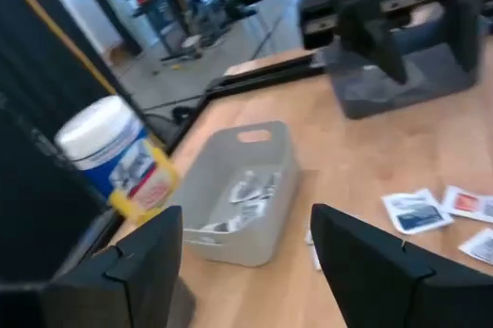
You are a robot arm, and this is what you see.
(1) how much do we shift the wrist sideways to center the fingers on the red-printed white packet near (488, 209)
Solution: right 25.0 cm
(2) How far does the arm still need to advance before the fingertips are even with the red-printed white packet near (488, 209)?
Solution: about 16.0 cm
